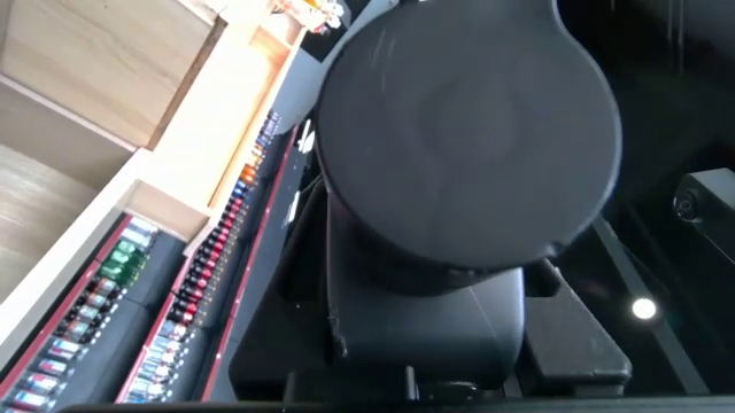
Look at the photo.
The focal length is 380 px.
Tell me which of point (94, 142) and point (159, 16) sits nearer to the lens. point (159, 16)
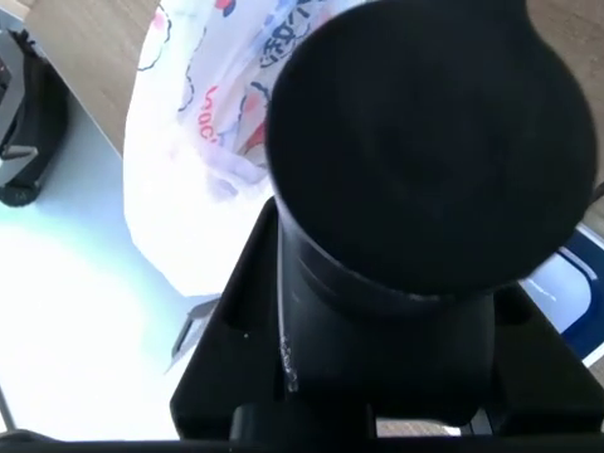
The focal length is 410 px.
Tell me which of point (78, 189) and point (580, 258) sits nearer to the lens. point (580, 258)
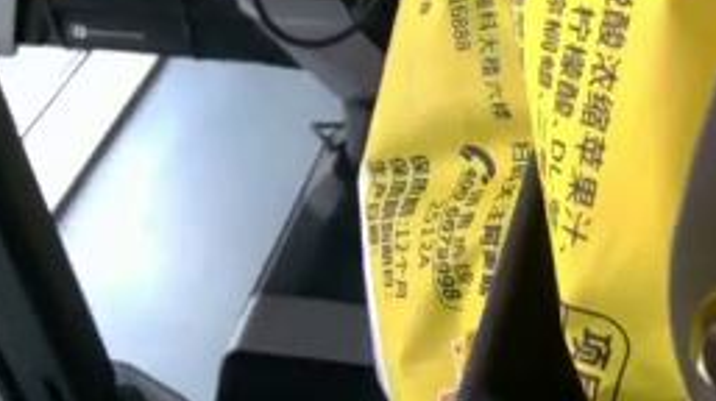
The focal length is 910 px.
Tell me which of point (204, 327) and point (76, 374) sits nearer to the lens. point (76, 374)
